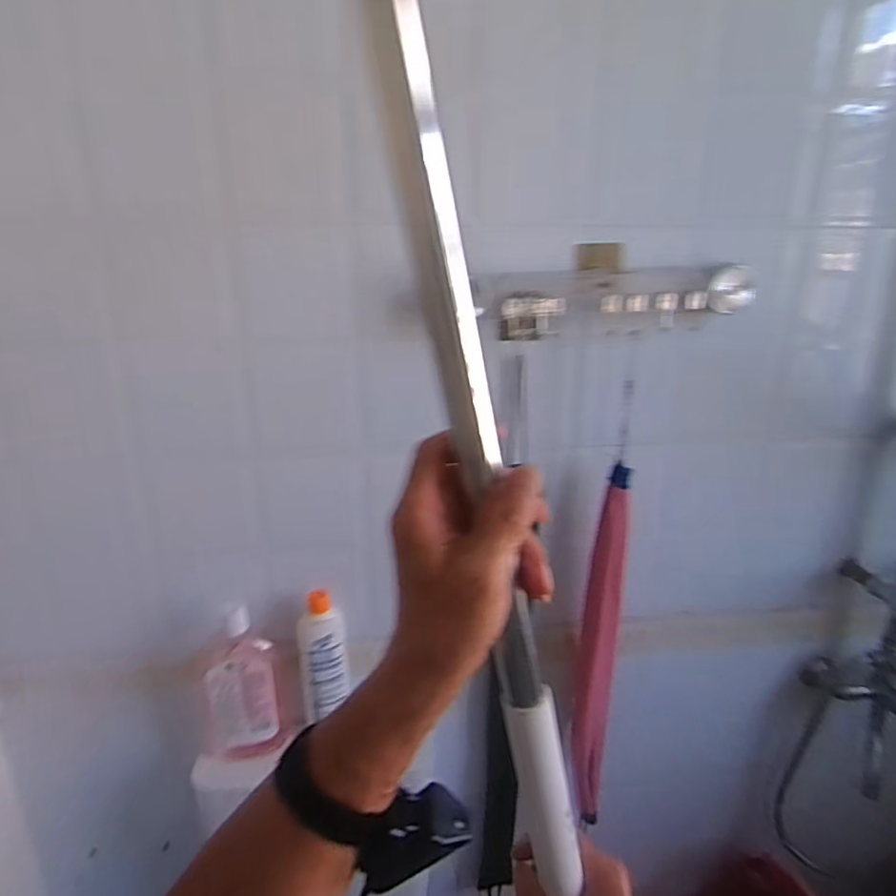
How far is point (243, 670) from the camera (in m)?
0.848
